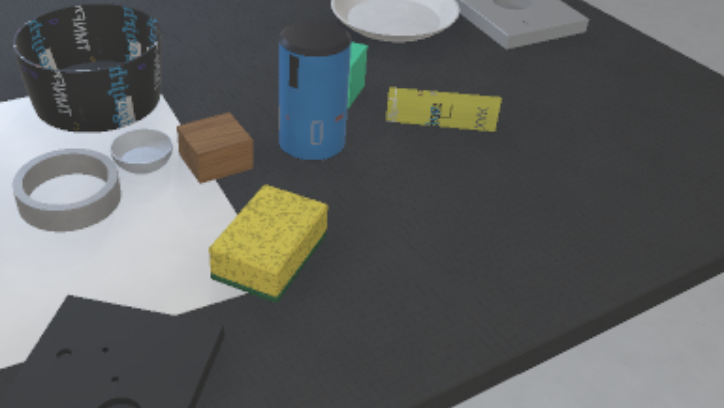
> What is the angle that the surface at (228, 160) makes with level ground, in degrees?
About 90 deg
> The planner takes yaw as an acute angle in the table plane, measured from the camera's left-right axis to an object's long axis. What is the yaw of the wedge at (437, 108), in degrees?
About 5 deg
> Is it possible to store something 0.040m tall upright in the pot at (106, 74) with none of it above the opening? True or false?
True
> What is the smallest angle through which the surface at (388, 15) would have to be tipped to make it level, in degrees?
About 0 deg
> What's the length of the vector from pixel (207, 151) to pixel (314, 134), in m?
About 0.103m
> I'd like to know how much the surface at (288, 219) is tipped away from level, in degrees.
About 0 deg
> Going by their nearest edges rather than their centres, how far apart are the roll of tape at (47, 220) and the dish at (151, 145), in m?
About 0.008m
